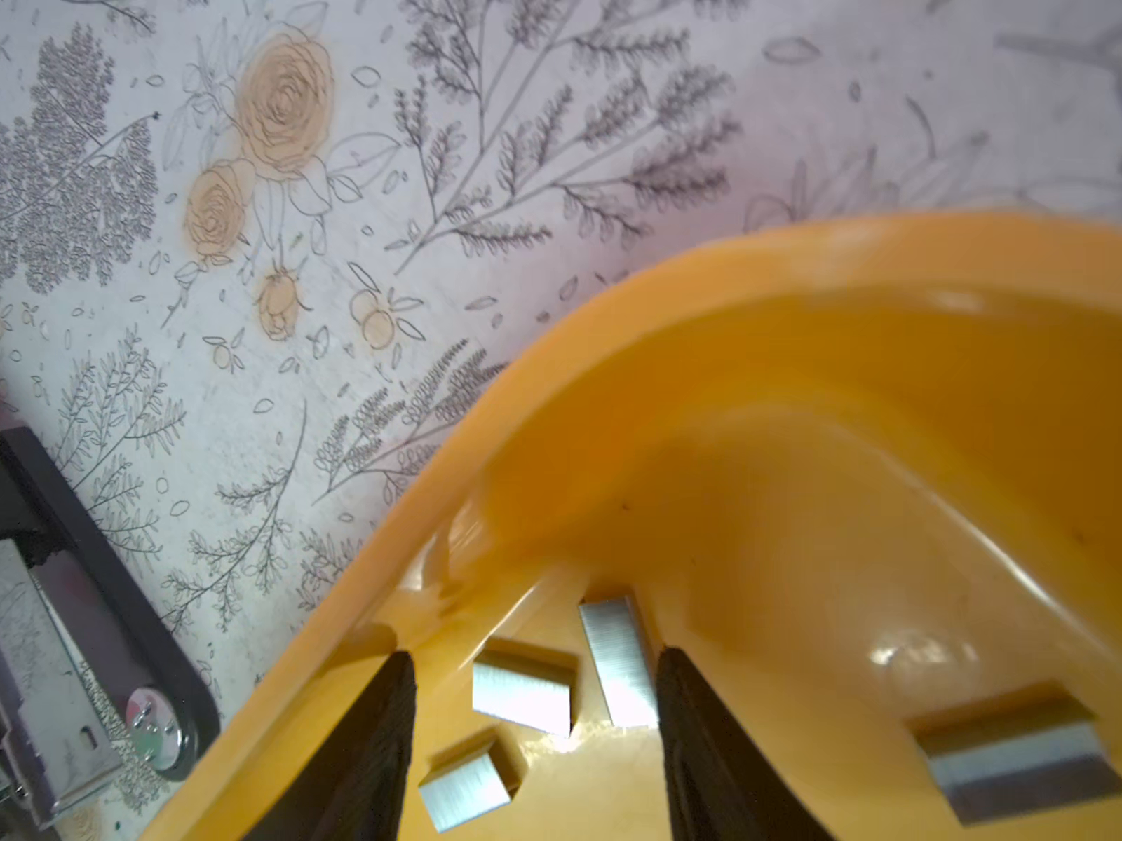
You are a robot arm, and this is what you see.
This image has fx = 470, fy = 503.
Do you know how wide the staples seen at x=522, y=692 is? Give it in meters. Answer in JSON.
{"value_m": 0.016}
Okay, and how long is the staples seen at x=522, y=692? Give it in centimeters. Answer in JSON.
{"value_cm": 2.6}
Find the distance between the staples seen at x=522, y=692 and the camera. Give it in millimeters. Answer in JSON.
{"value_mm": 116}
